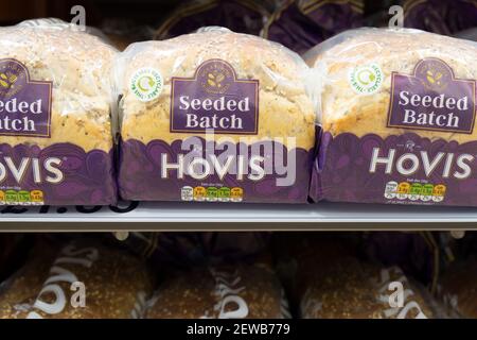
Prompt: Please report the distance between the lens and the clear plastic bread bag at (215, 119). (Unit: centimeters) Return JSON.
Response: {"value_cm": 67.6}

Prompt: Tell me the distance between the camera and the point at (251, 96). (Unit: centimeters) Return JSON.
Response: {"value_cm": 67.7}

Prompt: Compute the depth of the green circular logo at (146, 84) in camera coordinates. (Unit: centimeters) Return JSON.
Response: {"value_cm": 67.3}

